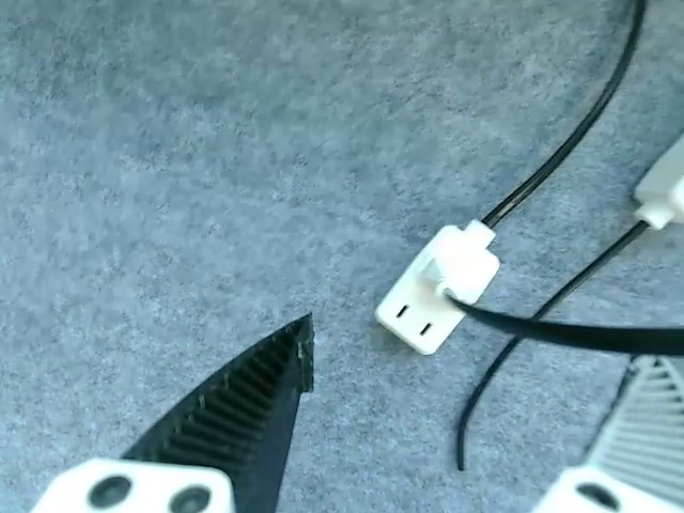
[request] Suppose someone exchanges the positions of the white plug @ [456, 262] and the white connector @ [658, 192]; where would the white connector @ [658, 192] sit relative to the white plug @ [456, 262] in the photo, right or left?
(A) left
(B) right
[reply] (A)
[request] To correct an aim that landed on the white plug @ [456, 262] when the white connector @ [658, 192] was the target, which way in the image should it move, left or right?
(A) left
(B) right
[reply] (B)
